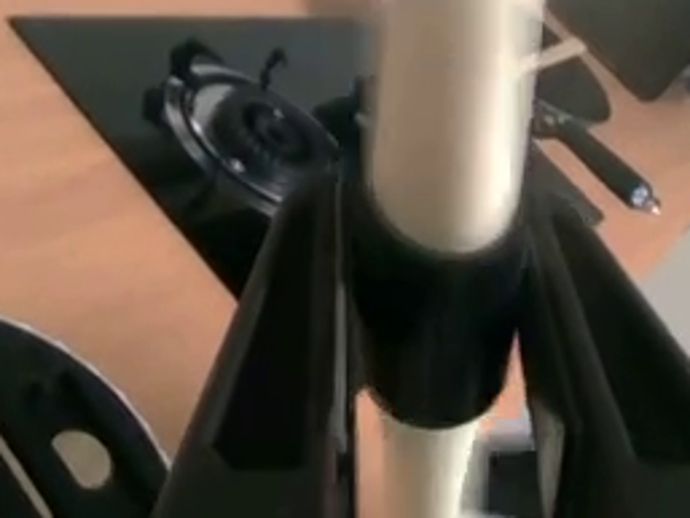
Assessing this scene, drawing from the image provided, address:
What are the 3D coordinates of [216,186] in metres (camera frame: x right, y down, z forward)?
(-0.097, -0.055, 0.657)

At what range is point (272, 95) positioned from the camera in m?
0.74

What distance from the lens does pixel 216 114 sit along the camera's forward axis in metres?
0.69

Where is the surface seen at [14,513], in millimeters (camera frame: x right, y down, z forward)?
(-85, 65, 226)

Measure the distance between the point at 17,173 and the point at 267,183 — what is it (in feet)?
0.62

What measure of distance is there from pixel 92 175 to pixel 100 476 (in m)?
0.38

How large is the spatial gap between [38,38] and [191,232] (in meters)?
0.19

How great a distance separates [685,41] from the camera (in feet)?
4.89

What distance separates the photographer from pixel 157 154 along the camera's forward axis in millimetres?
646

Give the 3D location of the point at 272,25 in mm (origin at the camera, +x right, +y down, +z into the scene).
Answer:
(-74, -236, 881)

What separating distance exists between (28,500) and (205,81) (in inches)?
20.19

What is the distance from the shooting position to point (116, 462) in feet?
0.82

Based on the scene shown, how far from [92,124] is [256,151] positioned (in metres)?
0.12

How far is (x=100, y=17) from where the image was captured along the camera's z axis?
714mm

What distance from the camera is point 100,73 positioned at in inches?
26.16

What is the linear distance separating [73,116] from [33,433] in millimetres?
419

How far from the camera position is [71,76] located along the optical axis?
642 millimetres

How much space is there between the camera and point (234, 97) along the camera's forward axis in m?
0.70
